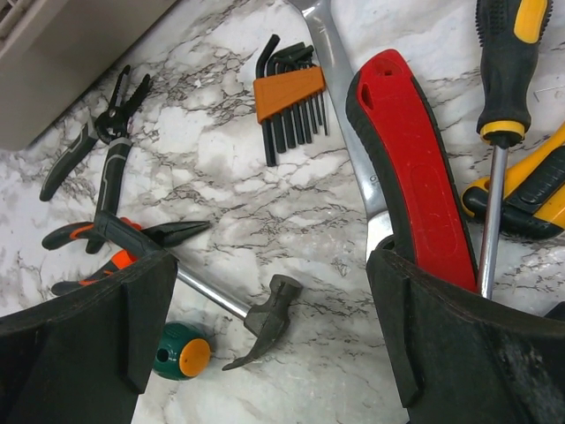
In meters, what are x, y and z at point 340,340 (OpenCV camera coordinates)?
(0.030, 0.068, 0.186)

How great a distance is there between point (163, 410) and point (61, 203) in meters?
0.233

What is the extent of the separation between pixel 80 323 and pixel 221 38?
260mm

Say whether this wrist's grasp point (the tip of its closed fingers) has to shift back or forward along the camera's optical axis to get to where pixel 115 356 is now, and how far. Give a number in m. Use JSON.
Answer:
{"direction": "back", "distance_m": 0.051}

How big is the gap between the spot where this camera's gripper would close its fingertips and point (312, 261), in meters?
0.059

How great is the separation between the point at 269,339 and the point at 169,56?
0.258 meters

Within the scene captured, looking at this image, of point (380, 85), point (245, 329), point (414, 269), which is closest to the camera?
point (414, 269)

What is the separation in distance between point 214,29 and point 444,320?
28.9 cm

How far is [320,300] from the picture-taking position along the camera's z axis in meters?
0.196

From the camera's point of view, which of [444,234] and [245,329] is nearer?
[444,234]

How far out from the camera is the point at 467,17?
18.7 cm

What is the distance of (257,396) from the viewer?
0.203m

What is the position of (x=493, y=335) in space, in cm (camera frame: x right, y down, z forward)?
(3.8, 2.2, 6.2)

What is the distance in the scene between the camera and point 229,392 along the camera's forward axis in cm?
21.3

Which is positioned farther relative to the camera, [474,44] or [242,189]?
[242,189]

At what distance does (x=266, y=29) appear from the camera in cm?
25.8

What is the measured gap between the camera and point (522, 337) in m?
0.055

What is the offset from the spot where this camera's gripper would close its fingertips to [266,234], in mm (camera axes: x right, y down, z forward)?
(-6, -6, 74)

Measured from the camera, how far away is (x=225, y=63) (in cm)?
27.2

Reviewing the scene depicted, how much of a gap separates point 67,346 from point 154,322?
5.1cm

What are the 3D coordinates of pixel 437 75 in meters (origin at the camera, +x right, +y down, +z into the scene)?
(0.084, -0.076, 0.189)

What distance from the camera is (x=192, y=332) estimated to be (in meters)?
0.213

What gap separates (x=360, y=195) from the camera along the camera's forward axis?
19.7 cm

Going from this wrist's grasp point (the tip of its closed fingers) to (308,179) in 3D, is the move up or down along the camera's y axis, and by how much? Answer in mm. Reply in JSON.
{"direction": "up", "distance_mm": 41}

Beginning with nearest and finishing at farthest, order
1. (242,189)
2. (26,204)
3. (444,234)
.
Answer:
(444,234) → (242,189) → (26,204)

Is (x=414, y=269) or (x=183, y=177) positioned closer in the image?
(x=414, y=269)

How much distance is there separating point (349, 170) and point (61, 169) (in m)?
0.300
